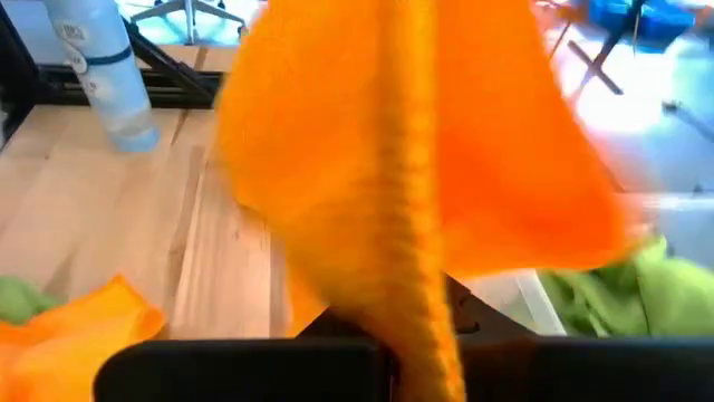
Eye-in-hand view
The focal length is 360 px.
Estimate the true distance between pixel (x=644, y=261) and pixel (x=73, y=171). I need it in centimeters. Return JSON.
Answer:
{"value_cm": 60.7}
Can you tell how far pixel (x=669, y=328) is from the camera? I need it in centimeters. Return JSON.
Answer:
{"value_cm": 28.0}
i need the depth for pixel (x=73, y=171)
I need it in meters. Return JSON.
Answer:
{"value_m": 0.431}
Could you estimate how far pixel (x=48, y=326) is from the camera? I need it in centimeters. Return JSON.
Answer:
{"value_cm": 28.9}
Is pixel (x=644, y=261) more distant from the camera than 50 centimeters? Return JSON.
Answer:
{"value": false}
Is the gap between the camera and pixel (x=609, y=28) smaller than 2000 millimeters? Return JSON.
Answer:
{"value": false}
